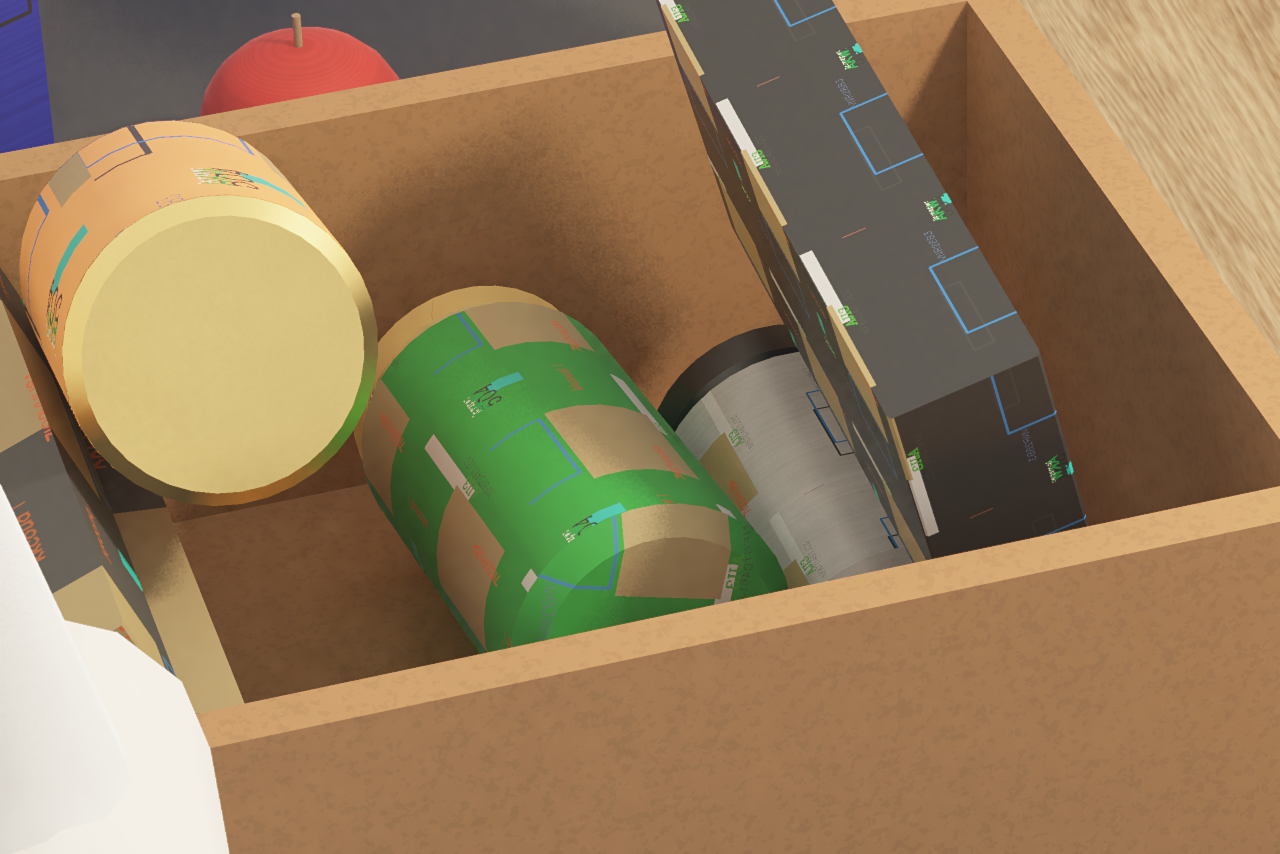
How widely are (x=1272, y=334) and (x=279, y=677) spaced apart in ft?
5.039

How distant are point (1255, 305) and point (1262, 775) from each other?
63.99 inches

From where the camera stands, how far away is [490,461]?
50.92 inches

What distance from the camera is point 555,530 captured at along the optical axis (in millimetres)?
1255

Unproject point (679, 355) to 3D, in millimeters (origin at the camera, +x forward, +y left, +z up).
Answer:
(1443, -11, 20)

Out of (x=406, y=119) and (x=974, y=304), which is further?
(x=406, y=119)

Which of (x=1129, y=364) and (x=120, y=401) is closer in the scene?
(x=120, y=401)

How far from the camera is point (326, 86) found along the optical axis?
4.959 ft

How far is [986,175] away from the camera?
55.92 inches

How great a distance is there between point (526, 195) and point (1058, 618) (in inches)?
10.02

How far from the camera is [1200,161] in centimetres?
298.0

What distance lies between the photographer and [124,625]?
117.7 cm

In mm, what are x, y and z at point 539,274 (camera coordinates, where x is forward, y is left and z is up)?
(1414, 27, 41)

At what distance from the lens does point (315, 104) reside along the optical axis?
1.374 m

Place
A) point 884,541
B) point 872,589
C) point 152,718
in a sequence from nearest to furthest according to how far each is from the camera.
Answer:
point 152,718 → point 872,589 → point 884,541

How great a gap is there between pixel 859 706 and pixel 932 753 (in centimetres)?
2.5

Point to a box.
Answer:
(875, 277)

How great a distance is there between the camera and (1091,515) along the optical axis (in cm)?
138.9
